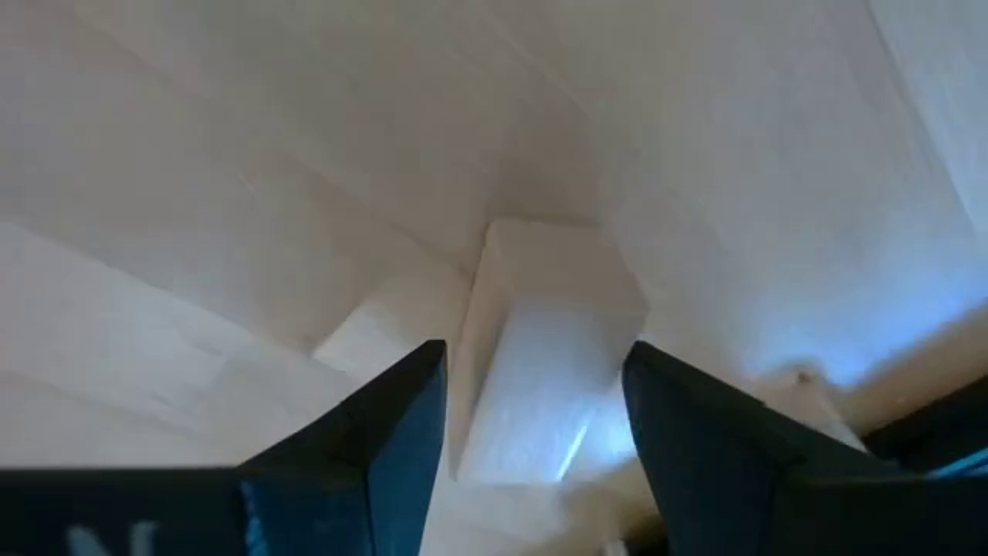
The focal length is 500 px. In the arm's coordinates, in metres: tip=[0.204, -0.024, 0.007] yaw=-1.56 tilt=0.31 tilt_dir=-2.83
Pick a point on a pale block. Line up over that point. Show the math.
Pale block: pixel (558, 309)
Going straight down, the gripper lands at: (538, 360)
Gap right in the picture ≈ 0.002 m
Gap up in the picture ≈ 0.018 m
Picture right, in the arm's axes = (cos(yaw), sin(yaw)) = (cos(-1.56), sin(-1.56)) = (0.011, -1.000)
Picture up, in the arm's axes = (-sin(yaw), cos(yaw)) = (1.000, 0.011)
Move = gap right * picture right + gap up * picture up = 0.002 * (0.011, -1.000) + 0.018 * (1.000, 0.011) = (0.018, -0.002) m
Goal = tip + move = (0.204, -0.024) + (0.018, -0.002) = (0.222, -0.026) m
Distance to move = sqrt(0.018^2 + (-0.002)^2) = 0.018 m
Lined up to begin with (within 0.02 m)? 0.018 < 0.02, so yes
